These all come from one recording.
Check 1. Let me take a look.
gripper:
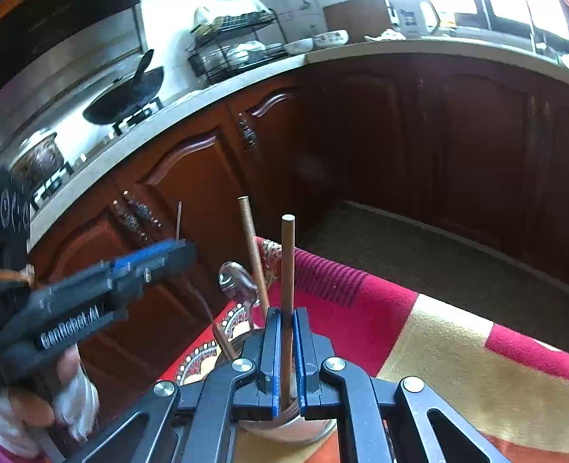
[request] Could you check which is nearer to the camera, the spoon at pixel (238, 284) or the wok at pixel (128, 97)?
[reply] The spoon.
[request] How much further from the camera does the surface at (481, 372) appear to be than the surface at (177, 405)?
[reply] ~11 cm.
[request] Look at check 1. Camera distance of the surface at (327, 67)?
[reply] ~77 cm.
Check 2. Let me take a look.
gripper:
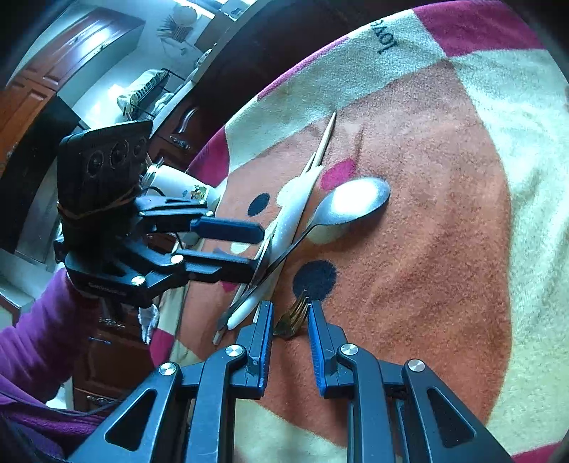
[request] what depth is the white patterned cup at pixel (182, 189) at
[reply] ~29 cm.
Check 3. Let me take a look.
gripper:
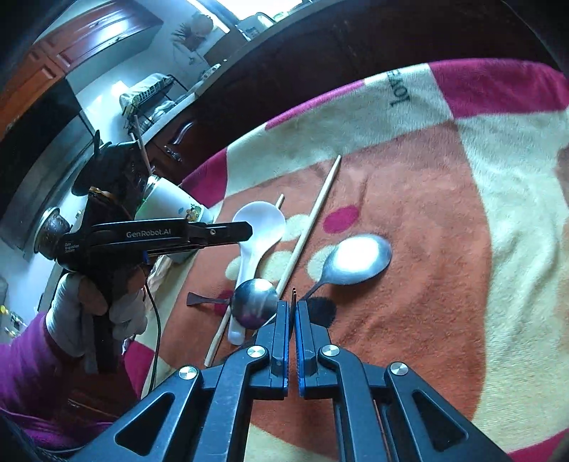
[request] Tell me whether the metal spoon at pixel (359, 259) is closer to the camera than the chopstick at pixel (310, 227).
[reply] Yes.
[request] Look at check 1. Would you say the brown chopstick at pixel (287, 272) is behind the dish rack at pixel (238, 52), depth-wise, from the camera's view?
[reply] No.
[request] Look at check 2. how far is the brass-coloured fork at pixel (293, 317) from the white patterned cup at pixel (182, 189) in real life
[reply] ~26 cm.
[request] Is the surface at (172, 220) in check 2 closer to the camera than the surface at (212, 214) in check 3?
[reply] Yes.
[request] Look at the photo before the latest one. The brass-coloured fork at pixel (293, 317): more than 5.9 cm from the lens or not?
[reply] Yes.
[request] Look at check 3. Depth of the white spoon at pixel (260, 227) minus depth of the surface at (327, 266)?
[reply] ~7 cm.
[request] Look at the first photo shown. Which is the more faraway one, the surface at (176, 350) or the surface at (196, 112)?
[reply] The surface at (176, 350).
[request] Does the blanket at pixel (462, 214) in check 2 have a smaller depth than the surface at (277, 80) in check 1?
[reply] Yes.
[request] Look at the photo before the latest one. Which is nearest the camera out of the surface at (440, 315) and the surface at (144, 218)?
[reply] The surface at (440, 315).
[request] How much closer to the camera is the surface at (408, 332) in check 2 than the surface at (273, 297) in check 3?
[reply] 7 cm.
